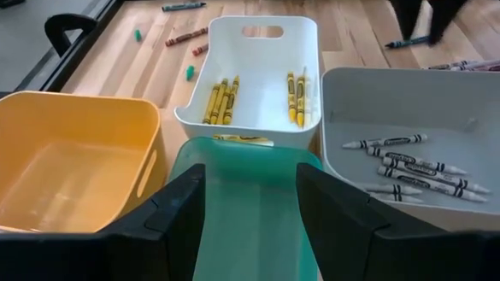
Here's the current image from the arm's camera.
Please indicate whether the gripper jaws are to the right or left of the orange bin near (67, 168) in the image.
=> right
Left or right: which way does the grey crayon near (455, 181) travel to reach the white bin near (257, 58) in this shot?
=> left
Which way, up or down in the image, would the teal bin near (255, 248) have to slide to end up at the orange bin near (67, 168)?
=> up
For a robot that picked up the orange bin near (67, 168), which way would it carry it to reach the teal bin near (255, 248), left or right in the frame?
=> right
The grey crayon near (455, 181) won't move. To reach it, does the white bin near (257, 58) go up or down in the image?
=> down
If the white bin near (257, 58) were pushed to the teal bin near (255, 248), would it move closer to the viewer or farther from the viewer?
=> closer
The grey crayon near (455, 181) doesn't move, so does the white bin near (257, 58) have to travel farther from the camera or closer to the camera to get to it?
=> closer
